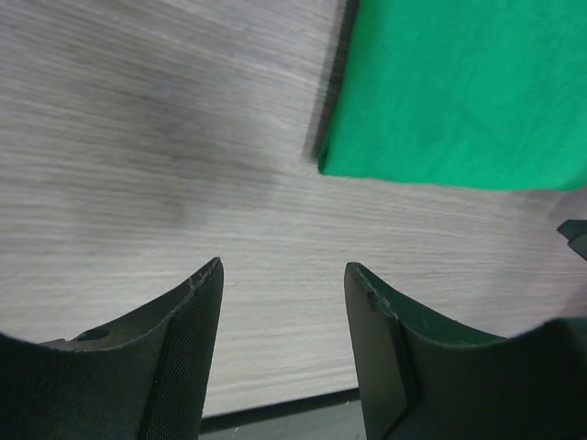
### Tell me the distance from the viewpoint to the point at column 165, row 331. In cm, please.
Close to 7.8 centimetres.

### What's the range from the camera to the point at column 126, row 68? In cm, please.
12.2 centimetres or so.

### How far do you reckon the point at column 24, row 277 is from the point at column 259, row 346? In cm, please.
They're about 13.5 centimetres apart.

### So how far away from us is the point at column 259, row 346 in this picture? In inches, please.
About 9.1 inches.

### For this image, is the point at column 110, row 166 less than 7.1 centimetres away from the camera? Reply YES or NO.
NO

